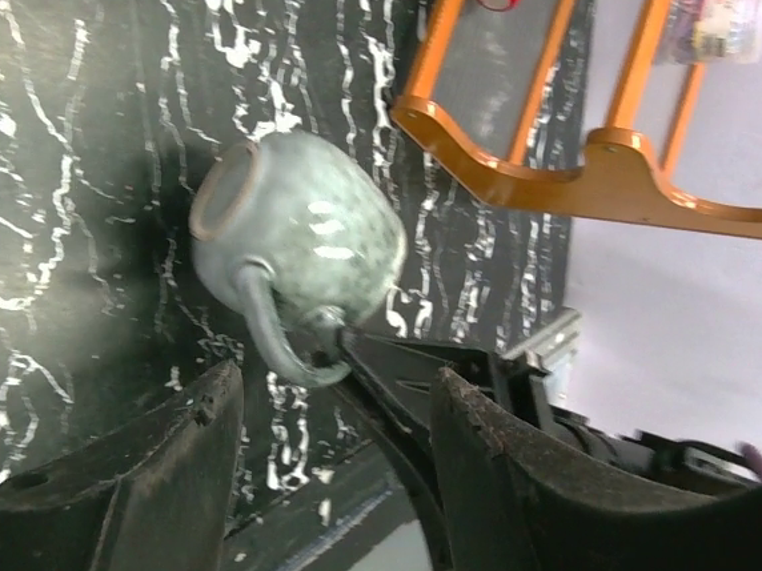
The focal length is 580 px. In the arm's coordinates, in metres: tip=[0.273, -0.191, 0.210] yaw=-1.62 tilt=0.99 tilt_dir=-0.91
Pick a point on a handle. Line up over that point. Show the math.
Handle: at (292, 369)
Spot straight below the gripper: (28, 264)
Gap right in the picture ≈ 0.056 m
Gap up in the picture ≈ -0.037 m
Picture right, in the arm's axes = (cos(yaw), sin(yaw)) = (cos(-1.62), sin(-1.62)) = (-0.049, -0.999)
Picture up, in the arm's axes = (-sin(yaw), cos(yaw)) = (0.999, -0.049)
Move = gap right × picture right + gap up × picture up = 0.056 × (-0.049, -0.999) + (-0.037) × (0.999, -0.049) = (-0.040, -0.054) m
Goal = tip + move = (0.273, -0.191) + (-0.040, -0.054) = (0.233, -0.245) m
Length of the move = √((-0.040)² + (-0.054)²) = 0.067 m
Lined up to begin with (within 0.02 m)? 0.067 ≥ 0.02, so no
